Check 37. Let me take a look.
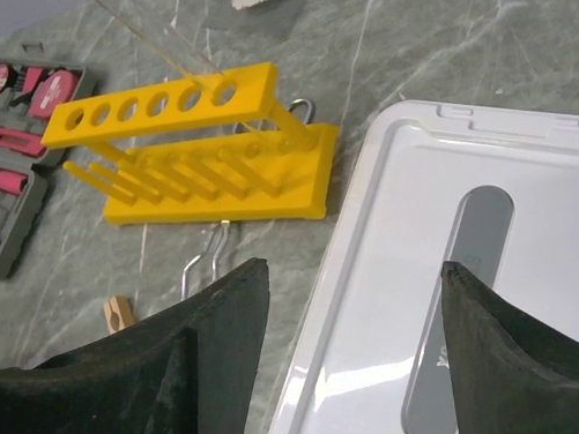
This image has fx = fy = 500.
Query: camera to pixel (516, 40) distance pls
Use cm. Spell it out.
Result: Thirty-six centimetres
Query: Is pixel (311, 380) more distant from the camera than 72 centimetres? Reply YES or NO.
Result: NO
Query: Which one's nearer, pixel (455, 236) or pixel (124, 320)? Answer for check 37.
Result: Pixel (455, 236)
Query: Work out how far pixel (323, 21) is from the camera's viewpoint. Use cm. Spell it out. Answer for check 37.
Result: Forty-six centimetres
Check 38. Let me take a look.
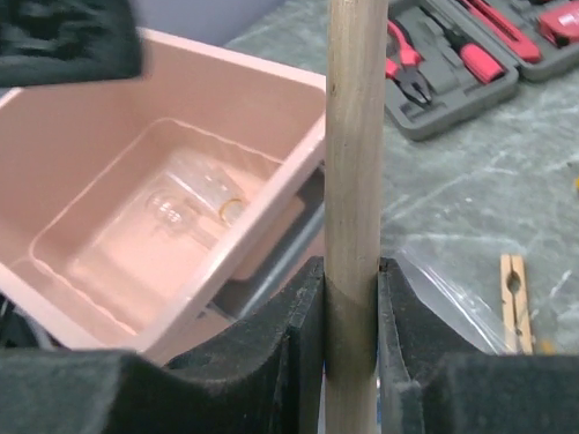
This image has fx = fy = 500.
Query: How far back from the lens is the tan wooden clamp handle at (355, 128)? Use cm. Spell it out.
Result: Twelve centimetres
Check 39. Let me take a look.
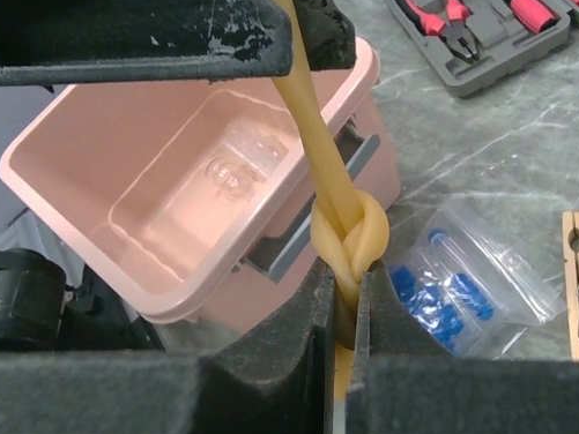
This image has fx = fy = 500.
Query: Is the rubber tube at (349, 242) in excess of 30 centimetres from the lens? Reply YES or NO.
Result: NO
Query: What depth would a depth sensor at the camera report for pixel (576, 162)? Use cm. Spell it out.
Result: Thirty-five centimetres
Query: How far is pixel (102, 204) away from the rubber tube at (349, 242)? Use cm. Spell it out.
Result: Forty-four centimetres
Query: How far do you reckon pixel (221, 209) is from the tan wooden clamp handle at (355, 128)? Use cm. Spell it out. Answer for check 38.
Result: Thirty-seven centimetres
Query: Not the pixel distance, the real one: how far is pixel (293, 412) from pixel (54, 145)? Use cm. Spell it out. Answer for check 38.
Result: Forty-six centimetres
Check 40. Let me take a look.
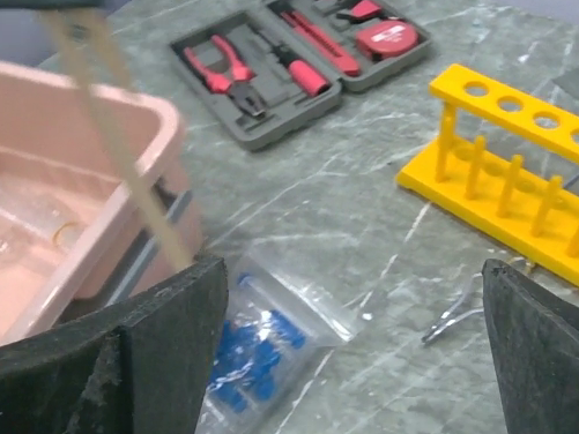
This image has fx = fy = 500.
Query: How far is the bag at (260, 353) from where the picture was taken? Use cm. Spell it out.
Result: Thirty-six centimetres
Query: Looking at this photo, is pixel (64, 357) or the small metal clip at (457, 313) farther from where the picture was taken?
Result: The small metal clip at (457, 313)
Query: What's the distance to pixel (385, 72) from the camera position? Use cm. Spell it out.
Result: Fifty-three centimetres
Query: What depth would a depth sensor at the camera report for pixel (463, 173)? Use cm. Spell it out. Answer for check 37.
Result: Thirty-three centimetres
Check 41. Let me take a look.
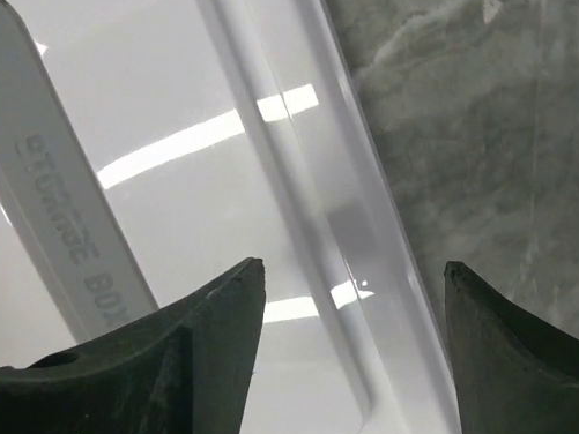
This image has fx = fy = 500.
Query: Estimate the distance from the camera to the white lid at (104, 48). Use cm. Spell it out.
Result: Seventeen centimetres
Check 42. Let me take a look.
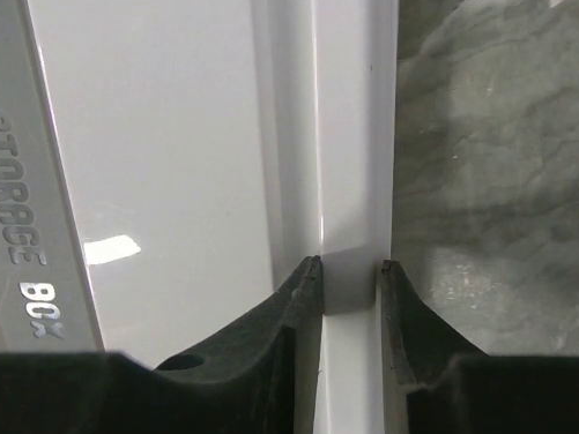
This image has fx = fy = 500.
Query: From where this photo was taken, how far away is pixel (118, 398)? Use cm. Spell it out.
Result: Four centimetres
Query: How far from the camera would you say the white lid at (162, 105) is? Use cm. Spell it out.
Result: Fourteen centimetres
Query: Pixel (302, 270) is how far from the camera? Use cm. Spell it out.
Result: Thirteen centimetres
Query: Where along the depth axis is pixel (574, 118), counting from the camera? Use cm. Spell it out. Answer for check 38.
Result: Forty-one centimetres
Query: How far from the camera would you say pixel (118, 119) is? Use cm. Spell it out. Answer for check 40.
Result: Thirty-eight centimetres
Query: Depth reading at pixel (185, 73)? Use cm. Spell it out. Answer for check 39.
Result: Eleven centimetres
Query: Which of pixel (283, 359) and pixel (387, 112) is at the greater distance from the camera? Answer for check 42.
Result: Pixel (387, 112)
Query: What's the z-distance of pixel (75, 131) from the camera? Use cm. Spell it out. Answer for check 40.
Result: Forty-three centimetres
